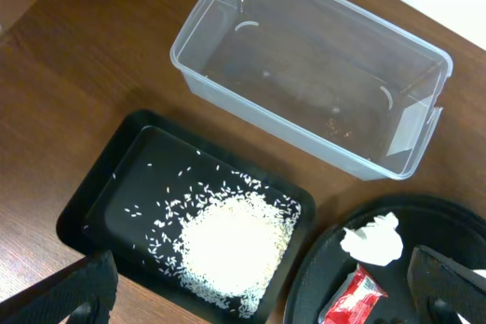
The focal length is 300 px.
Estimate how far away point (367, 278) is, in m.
0.389
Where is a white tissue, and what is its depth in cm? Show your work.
Position in the image: (372, 244)
Opposite edges: (348, 252), (398, 234)
Size in the image = sqrt((398 - 348)^2 + (252 - 234)^2) = 53 px
Actual size: about 6.6 cm
Distance = focal length * actual size / size in the image = 300 * 6.6 / 53 = 37.4 cm
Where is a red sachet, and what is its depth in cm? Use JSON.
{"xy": [348, 309], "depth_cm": 38.3}
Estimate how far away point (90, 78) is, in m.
0.430
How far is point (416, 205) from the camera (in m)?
0.429
